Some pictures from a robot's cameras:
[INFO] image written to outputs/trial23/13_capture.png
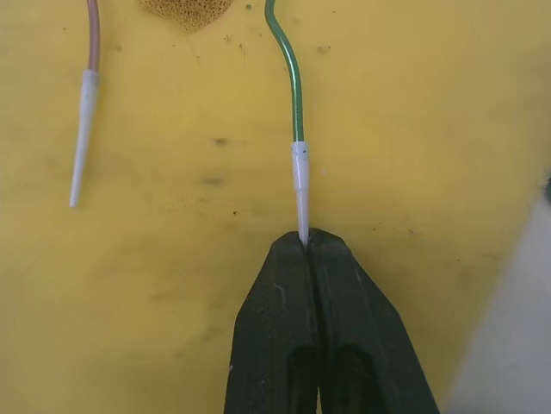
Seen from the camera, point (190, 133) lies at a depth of 11 cm.
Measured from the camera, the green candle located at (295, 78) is 11 cm away.
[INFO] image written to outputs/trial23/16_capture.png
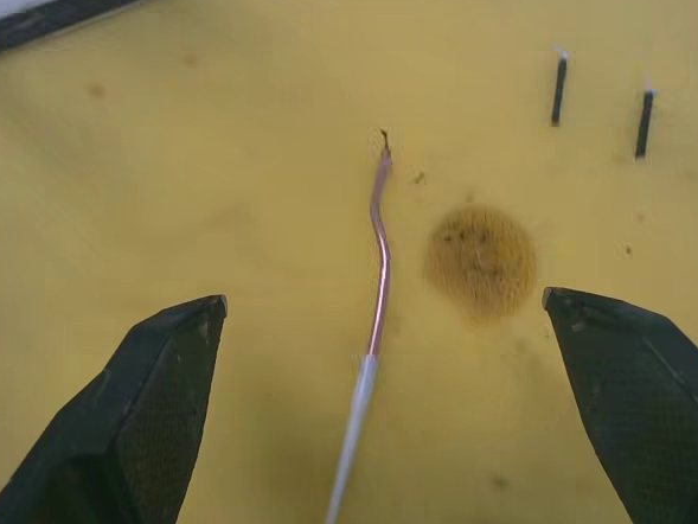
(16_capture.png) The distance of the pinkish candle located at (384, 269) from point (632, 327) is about 7 cm.
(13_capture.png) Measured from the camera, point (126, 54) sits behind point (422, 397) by 6 cm.
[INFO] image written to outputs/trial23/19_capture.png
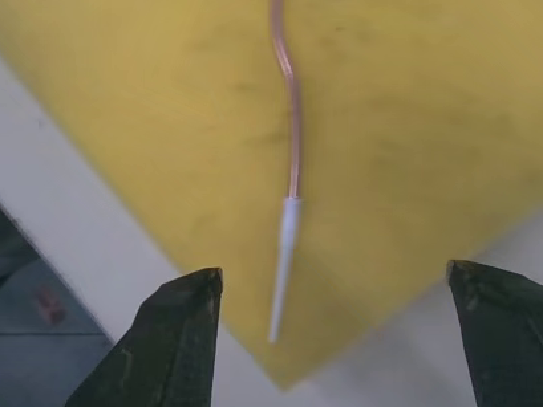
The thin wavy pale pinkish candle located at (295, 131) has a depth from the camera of 14 cm.
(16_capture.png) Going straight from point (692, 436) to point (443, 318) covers 7 cm.
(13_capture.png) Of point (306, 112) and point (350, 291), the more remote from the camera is point (306, 112).
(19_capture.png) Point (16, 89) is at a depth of 16 cm.
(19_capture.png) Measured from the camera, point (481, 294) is 9 cm away.
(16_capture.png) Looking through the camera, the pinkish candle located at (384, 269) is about 14 cm away.
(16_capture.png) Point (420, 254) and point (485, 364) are 4 cm apart.
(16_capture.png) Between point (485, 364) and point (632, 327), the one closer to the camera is point (632, 327).
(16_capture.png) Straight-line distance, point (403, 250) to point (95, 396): 9 cm.
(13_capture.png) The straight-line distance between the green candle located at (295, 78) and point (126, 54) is 6 cm.
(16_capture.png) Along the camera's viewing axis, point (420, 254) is 14 cm out.
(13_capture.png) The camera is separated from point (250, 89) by 11 cm.
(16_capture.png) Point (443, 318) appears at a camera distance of 13 cm.
